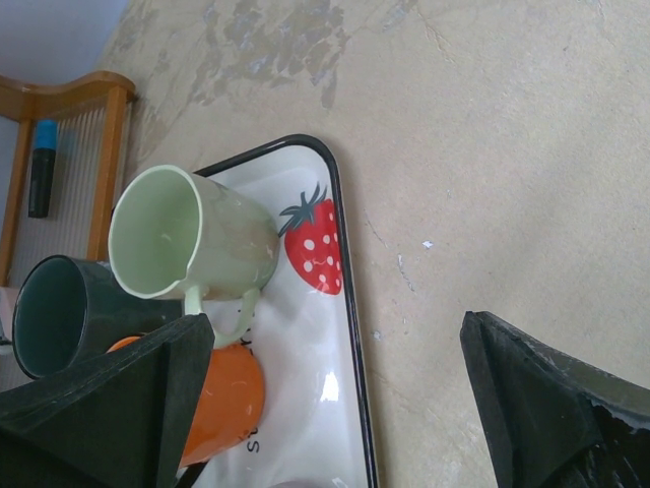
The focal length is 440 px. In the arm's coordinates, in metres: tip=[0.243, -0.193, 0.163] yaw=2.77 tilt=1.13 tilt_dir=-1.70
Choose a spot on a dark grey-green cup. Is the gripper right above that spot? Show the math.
Dark grey-green cup: at (65, 334)
Where the gripper would land: (452, 337)
Gap right in the picture ≈ -0.302 m
Gap up in the picture ≈ 0.002 m
Picture right, in the arm's axes = (cos(yaw), sin(yaw)) = (cos(2.77), sin(2.77)) = (-0.932, 0.363)
Picture up, in the arm's axes = (-sin(yaw), cos(yaw)) = (-0.363, -0.932)
Move = gap right × picture right + gap up × picture up = -0.302 × (-0.932, 0.363) + 0.002 × (-0.363, -0.932) = (0.281, -0.111) m
Target = tip + move = (0.243, -0.193) + (0.281, -0.111) = (0.524, -0.304) m
Length of the move = √(0.281² + (-0.111)²) = 0.302 m
Lined up (within 0.02 m)? 0.302 ≥ 0.02, so no
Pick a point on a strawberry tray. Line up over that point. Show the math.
Strawberry tray: at (308, 447)
Where the gripper would land: (452, 337)
Gap right in the picture ≈ -0.104 m
Gap up in the picture ≈ -0.074 m
Picture right, in the arm's axes = (cos(yaw), sin(yaw)) = (cos(2.77), sin(2.77)) = (-0.932, 0.363)
Picture up, in the arm's axes = (-sin(yaw), cos(yaw)) = (-0.363, -0.932)
Move = gap right × picture right + gap up × picture up = -0.104 × (-0.932, 0.363) + (-0.074) × (-0.363, -0.932) = (0.124, 0.031) m
Target = tip + move = (0.243, -0.193) + (0.124, 0.031) = (0.367, -0.162) m
Length of the move = √(0.124² + 0.031²) = 0.128 m
Already lined up (within 0.02 m)? 0.128 ≥ 0.02, so no
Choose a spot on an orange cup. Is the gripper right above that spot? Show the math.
Orange cup: at (226, 416)
Where the gripper would land: (452, 337)
Gap right in the picture ≈ -0.143 m
Gap up in the picture ≈ -0.051 m
Picture right, in the arm's axes = (cos(yaw), sin(yaw)) = (cos(2.77), sin(2.77)) = (-0.932, 0.363)
Picture up, in the arm's axes = (-sin(yaw), cos(yaw)) = (-0.363, -0.932)
Move = gap right × picture right + gap up × picture up = -0.143 × (-0.932, 0.363) + (-0.051) × (-0.363, -0.932) = (0.152, -0.004) m
Target = tip + move = (0.243, -0.193) + (0.152, -0.004) = (0.395, -0.197) m
Length of the move = √(0.152² + (-0.004)²) = 0.152 m
Lined up (within 0.02 m)? 0.152 ≥ 0.02, so no
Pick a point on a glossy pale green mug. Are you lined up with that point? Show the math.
Glossy pale green mug: at (173, 259)
Where the gripper would land: (452, 337)
Gap right in the picture ≈ -0.194 m
Gap up in the picture ≈ 0.057 m
Picture right, in the arm's axes = (cos(yaw), sin(yaw)) = (cos(2.77), sin(2.77)) = (-0.932, 0.363)
Picture up, in the arm's axes = (-sin(yaw), cos(yaw)) = (-0.363, -0.932)
Move = gap right × picture right + gap up × picture up = -0.194 × (-0.932, 0.363) + 0.057 × (-0.363, -0.932) = (0.160, -0.124) m
Target = tip + move = (0.243, -0.193) + (0.160, -0.124) = (0.403, -0.317) m
Length of the move = √(0.160² + (-0.124)²) = 0.202 m
Lined up (within 0.02 m)? 0.202 ≥ 0.02, so no
